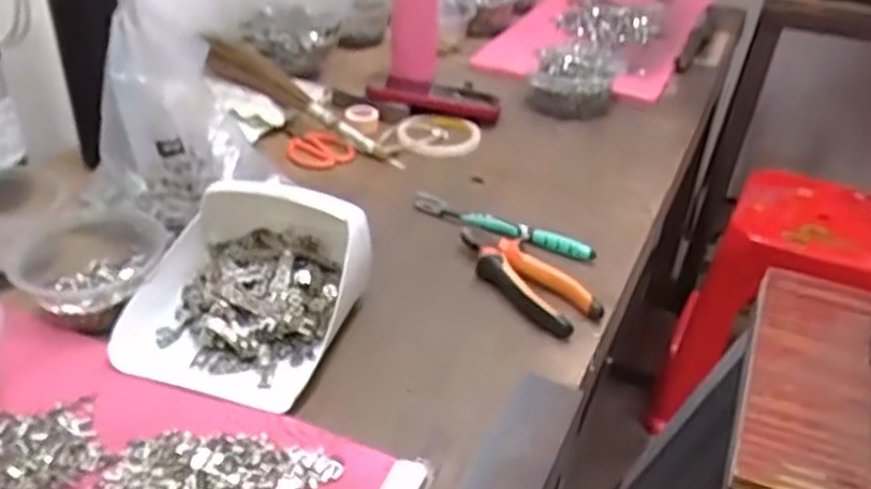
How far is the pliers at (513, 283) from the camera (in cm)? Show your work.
Edge pixels: (477, 229), (597, 322)
Real size across the line of sight ≈ 13.2 cm
Apparent size = √((597 - 477)² + (322 - 229)²) = 152 px
Focal length ≈ 770 px
Distance = focal length · real size / apparent size = 770 · 13.2 / 152 = 66.9 cm
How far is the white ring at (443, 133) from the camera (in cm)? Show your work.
Edge pixels: (395, 135), (481, 135)
Real size across the line of sight ≈ 10.2 cm
Apparent size = 481 - 395 = 86 px
Distance = focal length · real size / apparent size = 770 · 10.2 / 86 = 91.3 cm
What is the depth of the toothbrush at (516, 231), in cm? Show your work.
Edge pixels: (415, 199), (596, 255)
Real size across the line of sight ≈ 18.4 cm
Apparent size = √((596 - 415)² + (255 - 199)²) = 189 px
Distance = focal length · real size / apparent size = 770 · 18.4 / 189 = 75.0 cm
